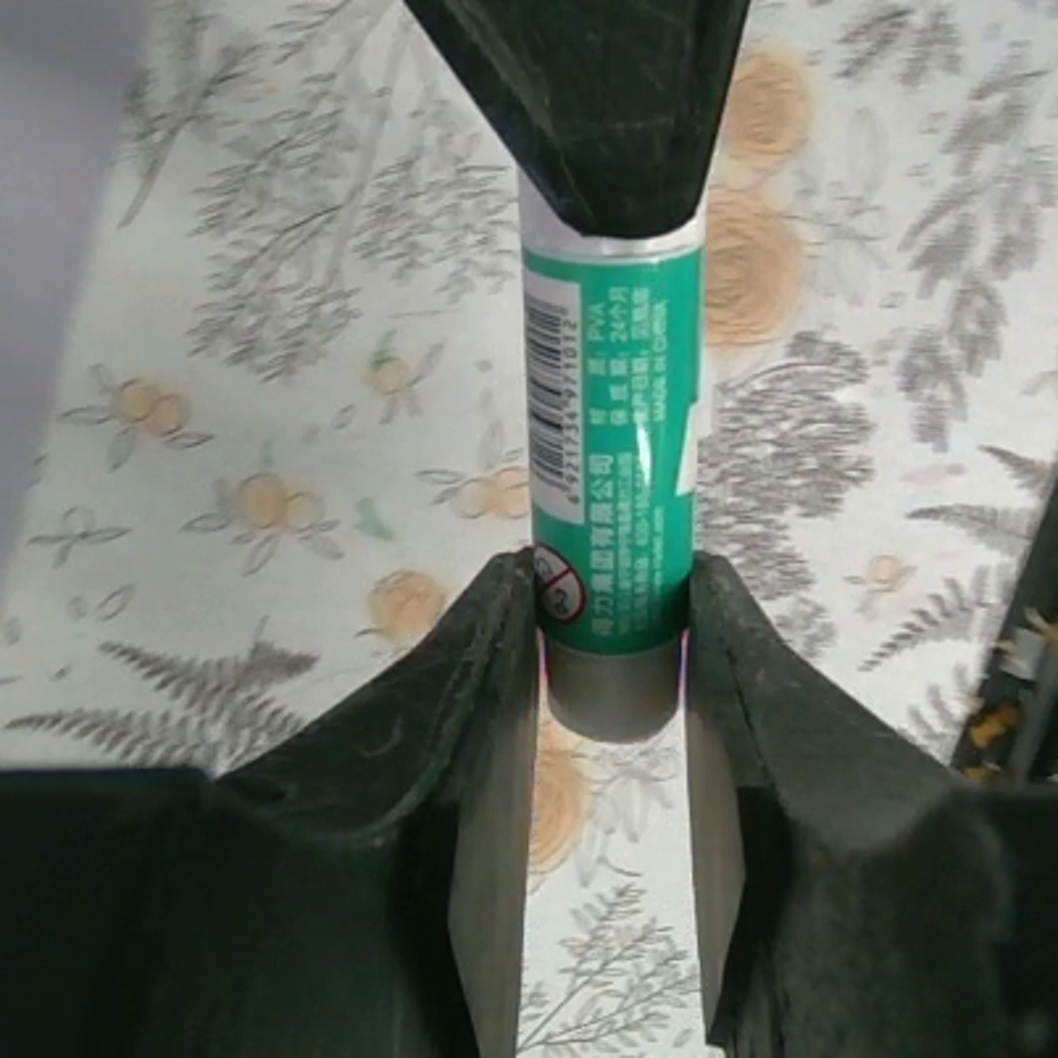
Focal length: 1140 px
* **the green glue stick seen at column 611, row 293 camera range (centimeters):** 11
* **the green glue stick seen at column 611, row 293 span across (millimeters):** 18
